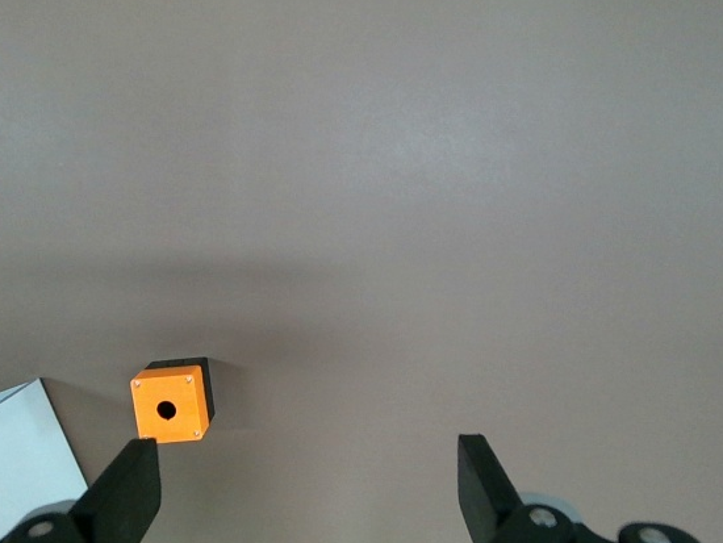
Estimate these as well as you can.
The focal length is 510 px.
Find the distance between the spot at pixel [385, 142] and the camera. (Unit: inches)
The depth is 23.1 inches.
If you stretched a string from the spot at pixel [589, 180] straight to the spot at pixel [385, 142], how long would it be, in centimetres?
Just about 24.4 centimetres.
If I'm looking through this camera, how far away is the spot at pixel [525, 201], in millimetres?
Maybe 605 millimetres.
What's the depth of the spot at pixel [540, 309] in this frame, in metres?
It's roughly 0.628 metres from the lens.
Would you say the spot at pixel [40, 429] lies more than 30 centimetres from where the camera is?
yes
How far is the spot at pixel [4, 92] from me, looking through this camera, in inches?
About 22.2 inches from the camera.
